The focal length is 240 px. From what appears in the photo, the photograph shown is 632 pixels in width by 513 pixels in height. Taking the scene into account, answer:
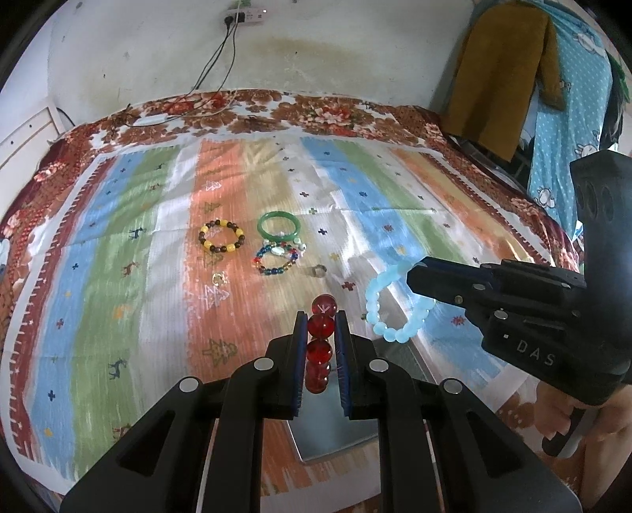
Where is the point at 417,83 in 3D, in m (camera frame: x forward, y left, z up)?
(1.006, -0.539, 0.987)

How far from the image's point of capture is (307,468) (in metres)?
0.175

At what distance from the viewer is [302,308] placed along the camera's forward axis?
31.4cm

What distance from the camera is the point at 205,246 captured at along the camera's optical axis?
13.94 inches

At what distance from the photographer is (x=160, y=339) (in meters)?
0.237

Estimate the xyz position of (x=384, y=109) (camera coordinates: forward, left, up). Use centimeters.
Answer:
(100.8, -31.7, 74.8)

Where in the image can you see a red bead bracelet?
[320,325]

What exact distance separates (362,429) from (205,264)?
0.996 ft

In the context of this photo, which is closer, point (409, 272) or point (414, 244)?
point (409, 272)

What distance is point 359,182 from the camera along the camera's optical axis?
0.578 m

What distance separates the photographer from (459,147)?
3.220 feet

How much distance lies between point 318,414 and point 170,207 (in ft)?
1.404

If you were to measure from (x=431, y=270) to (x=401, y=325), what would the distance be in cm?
19.7

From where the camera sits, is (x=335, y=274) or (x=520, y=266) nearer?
(x=520, y=266)

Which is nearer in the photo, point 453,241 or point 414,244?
point 414,244

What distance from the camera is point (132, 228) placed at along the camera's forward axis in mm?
343

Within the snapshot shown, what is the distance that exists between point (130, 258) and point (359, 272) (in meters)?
0.373

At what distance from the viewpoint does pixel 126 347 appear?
21.3 cm

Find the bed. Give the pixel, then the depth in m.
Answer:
[118, 276], 0.277 m
